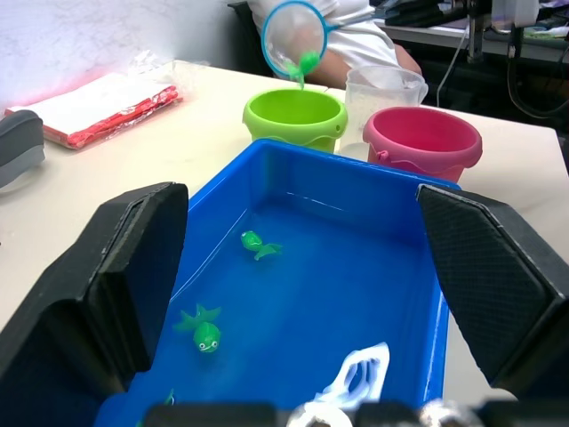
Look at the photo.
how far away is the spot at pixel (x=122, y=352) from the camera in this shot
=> About 6.3 cm.
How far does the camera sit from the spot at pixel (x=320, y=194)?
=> Approximately 32.9 cm.
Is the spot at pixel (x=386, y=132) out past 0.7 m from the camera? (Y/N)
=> N
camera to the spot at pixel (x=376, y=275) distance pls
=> Looks like 27.9 cm.
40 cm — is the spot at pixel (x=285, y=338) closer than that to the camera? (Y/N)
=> Y
